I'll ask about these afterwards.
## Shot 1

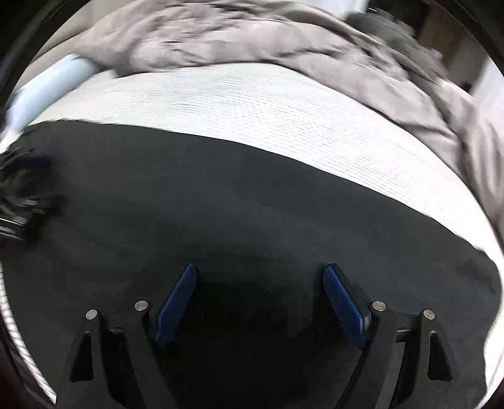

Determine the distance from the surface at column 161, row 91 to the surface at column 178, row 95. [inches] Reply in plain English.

~2.2in

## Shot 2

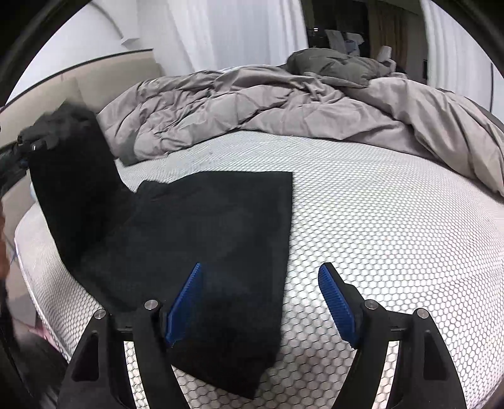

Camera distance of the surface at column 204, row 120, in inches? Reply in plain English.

Estimated at 23.7in.

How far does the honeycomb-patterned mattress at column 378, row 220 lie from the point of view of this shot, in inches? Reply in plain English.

10.4in from the camera.

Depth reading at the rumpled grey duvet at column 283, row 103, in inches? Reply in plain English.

Roughly 23.2in.

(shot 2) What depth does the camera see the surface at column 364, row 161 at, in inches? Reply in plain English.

Close to 15.8in.

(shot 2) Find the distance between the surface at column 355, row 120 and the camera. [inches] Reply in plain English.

That's 18.3in.

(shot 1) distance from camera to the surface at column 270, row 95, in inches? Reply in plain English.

Around 12.3in.

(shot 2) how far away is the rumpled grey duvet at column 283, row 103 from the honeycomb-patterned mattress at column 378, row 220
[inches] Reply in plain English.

It comes to 20.6in.

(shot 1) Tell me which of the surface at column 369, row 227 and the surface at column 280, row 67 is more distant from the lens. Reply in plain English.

It would be the surface at column 280, row 67.

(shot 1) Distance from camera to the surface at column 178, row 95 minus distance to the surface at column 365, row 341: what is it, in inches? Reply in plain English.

Estimated 9.0in.

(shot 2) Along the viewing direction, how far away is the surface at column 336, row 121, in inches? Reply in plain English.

I'd say 19.2in.

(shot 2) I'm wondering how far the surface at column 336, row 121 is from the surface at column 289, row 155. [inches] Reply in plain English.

Looks like 7.8in.

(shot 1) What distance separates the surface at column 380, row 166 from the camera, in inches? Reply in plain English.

The surface at column 380, row 166 sits about 9.9in away.

